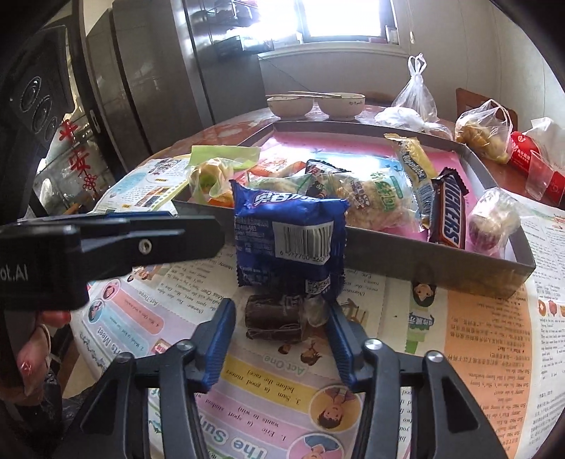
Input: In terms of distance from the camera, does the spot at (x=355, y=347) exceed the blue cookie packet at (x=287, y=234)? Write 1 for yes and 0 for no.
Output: 0
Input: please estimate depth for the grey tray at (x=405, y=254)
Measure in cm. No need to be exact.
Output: It's roughly 11 cm from the lens.
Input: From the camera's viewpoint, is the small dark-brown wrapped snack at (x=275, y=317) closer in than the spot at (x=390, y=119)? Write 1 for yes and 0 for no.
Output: 1
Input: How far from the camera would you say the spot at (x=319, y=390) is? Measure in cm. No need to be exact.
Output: I'd estimate 10 cm.
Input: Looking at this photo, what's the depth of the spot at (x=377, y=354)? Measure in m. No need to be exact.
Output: The depth is 0.07 m.
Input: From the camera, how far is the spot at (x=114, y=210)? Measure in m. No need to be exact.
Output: The camera is 0.28 m from the spot at (x=114, y=210).
